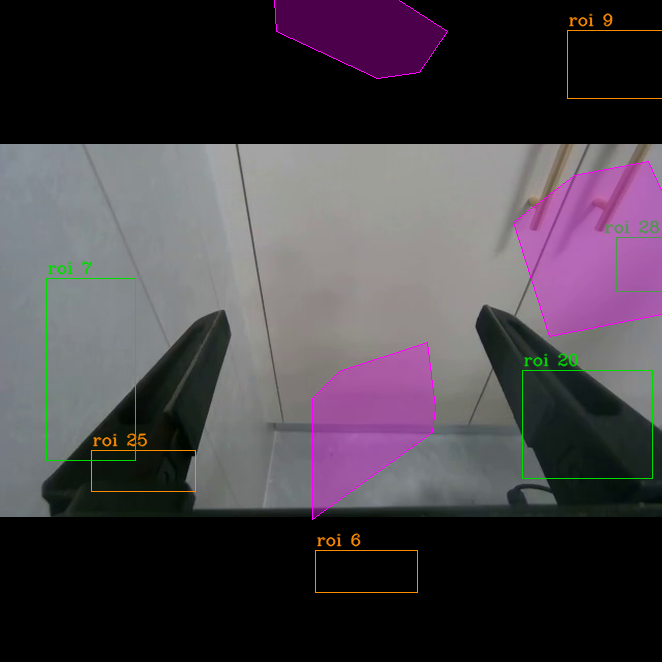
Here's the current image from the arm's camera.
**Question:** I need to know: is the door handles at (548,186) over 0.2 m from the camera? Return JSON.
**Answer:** {"estimate": true}

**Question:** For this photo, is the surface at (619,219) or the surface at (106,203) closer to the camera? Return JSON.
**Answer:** {"estimate": "surface at (106,203)"}

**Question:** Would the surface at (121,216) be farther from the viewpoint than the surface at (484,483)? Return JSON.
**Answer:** {"estimate": false}

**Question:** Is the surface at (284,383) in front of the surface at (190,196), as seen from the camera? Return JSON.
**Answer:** {"estimate": false}

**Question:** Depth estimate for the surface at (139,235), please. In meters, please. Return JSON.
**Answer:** {"estimate_m": 0.225}

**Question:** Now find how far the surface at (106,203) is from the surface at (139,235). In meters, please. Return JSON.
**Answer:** {"estimate_m": 0.034}

